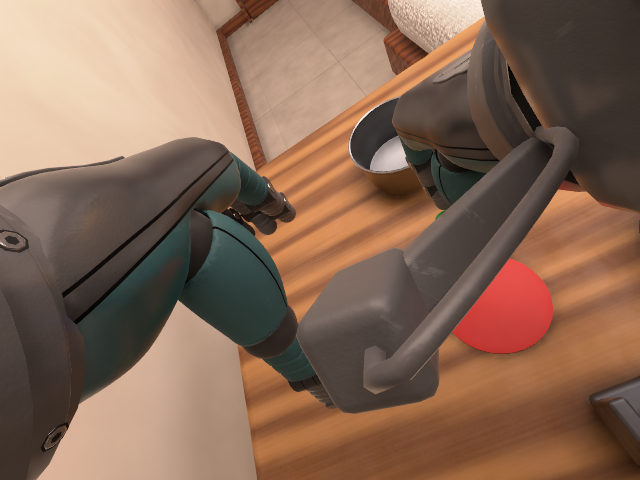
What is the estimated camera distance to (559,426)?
0.857ft

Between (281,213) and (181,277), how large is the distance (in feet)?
0.416

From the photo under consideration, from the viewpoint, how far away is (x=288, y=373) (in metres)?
0.124

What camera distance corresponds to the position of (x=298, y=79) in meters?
2.178

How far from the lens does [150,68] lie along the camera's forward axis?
1.218 m

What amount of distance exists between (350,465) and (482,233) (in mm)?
347

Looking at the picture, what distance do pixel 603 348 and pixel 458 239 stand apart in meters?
0.320

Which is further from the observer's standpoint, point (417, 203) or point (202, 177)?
point (417, 203)

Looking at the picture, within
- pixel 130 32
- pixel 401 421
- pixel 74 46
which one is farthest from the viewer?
pixel 130 32

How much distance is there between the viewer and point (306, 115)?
1947mm

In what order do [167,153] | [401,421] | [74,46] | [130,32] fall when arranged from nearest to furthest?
1. [167,153]
2. [401,421]
3. [74,46]
4. [130,32]

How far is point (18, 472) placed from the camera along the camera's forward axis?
0.039m

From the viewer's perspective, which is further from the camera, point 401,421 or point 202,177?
point 401,421

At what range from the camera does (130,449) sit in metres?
0.451

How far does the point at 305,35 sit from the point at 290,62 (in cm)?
29.3

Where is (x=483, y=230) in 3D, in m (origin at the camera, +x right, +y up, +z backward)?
(0.033, 0.002, -0.063)

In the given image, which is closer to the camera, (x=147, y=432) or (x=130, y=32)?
(x=147, y=432)

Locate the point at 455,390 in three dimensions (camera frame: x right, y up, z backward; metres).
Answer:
(0.135, -0.150, -0.306)

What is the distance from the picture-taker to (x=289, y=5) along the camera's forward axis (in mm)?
2806

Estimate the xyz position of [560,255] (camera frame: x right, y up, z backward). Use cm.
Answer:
(24.7, -1.6, -31.6)

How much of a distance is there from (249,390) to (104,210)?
1.334 ft

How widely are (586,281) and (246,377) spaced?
405 millimetres

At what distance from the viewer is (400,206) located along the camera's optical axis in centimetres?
42.7
